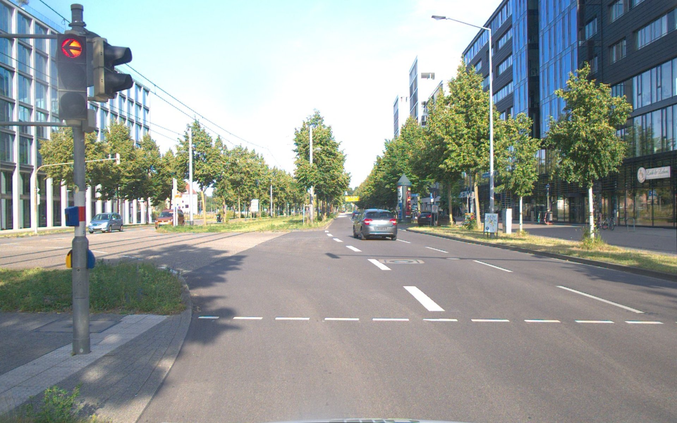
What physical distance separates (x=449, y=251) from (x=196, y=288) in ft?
38.5

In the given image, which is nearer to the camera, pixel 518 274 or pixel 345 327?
pixel 345 327

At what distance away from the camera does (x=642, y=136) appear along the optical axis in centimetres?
4726

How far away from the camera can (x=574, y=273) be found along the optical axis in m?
14.0

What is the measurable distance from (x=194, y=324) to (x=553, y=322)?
16.0ft

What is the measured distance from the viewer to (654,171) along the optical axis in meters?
39.2

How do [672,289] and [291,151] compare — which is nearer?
[672,289]

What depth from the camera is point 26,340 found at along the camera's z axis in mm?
6549

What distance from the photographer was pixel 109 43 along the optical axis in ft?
20.4

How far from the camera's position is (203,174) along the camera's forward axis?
55.5 metres

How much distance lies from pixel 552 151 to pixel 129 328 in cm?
1774

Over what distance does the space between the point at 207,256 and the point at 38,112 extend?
63.2 metres

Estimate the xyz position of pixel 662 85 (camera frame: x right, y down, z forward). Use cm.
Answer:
(2436, -893, 4358)

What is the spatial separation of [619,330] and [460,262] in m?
9.15

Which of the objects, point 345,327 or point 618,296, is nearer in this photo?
point 345,327

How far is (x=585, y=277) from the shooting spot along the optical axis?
43.2 feet

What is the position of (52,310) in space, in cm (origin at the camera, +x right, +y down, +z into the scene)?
(-419, 140, 818)

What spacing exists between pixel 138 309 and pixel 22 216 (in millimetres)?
75226

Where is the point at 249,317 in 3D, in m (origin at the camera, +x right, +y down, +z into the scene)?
(-1.36, 1.50, 8.23)

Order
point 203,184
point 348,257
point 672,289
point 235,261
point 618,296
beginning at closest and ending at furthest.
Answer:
1. point 618,296
2. point 672,289
3. point 235,261
4. point 348,257
5. point 203,184

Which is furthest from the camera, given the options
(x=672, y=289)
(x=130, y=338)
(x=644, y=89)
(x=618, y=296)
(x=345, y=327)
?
(x=644, y=89)

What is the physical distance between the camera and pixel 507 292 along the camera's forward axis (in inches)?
417

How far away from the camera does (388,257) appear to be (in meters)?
17.8
